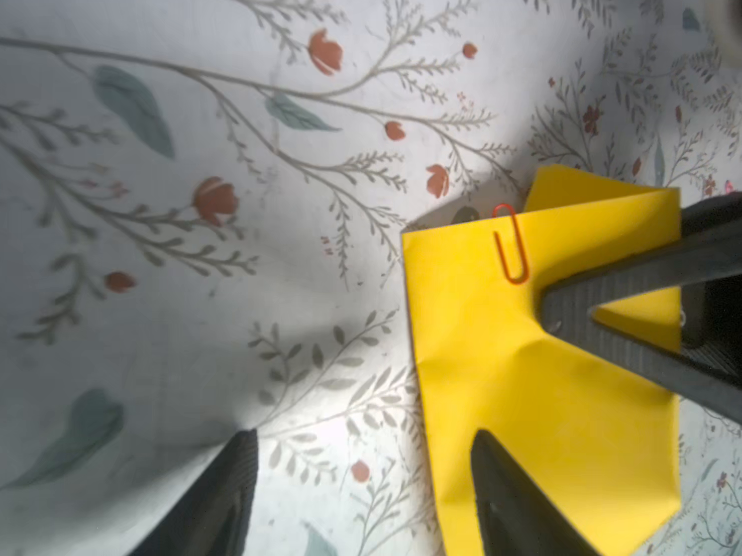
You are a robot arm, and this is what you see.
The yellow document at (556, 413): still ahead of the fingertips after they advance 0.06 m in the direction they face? no
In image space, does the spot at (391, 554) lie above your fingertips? no
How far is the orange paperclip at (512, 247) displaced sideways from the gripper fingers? right: 0.054 m
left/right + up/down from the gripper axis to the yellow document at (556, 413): right: 0.076 m and down: 0.023 m
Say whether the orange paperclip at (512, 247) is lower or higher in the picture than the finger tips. higher
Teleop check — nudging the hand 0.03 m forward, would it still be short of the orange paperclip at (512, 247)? yes
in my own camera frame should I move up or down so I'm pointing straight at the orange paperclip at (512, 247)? up
